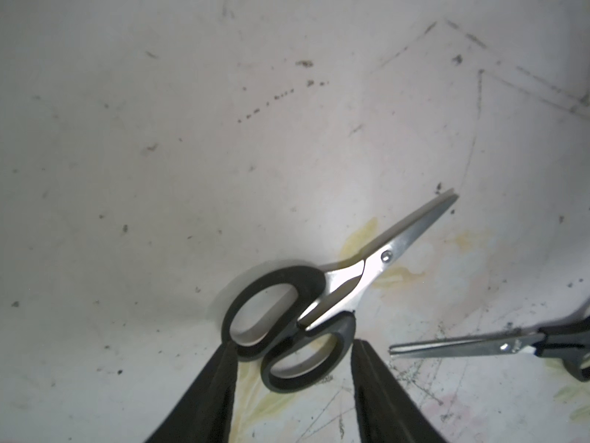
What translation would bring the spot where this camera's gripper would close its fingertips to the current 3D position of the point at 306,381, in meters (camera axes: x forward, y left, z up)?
(0.029, -0.006, -0.026)

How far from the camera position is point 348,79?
8.8cm

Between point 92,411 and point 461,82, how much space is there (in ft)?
0.673

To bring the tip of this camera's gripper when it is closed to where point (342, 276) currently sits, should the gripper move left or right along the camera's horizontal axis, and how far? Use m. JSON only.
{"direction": "right", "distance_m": 0.022}

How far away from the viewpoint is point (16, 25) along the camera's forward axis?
2.73 inches

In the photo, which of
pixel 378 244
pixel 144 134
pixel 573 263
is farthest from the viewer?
pixel 573 263

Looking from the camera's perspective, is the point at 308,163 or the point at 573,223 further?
the point at 573,223

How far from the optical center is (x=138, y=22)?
7.4 cm

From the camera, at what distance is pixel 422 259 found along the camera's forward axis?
117mm

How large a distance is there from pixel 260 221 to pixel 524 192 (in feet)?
0.399

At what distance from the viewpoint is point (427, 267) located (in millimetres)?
119

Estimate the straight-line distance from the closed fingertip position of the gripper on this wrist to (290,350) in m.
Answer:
0.018

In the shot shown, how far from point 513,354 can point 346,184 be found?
14.9 cm

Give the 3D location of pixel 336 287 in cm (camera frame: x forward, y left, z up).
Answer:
(11.3, -1.9, -2.8)

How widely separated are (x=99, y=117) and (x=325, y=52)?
0.077 metres

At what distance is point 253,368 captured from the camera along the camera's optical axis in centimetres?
12.2

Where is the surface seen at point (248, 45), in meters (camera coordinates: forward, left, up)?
(0.080, 0.015, 0.054)

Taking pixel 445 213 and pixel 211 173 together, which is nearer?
pixel 211 173

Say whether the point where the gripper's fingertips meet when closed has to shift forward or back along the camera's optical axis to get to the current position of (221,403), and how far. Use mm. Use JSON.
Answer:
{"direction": "back", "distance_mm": 18}

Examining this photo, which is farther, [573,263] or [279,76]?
[573,263]

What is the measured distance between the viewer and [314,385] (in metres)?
0.132

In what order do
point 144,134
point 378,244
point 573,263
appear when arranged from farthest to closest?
1. point 573,263
2. point 378,244
3. point 144,134

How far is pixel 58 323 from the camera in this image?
99 mm

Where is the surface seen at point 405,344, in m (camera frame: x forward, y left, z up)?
(0.133, -0.058, -0.061)

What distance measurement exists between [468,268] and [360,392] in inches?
3.09

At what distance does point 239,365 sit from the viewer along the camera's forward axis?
12.0cm

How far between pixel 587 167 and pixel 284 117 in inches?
5.65
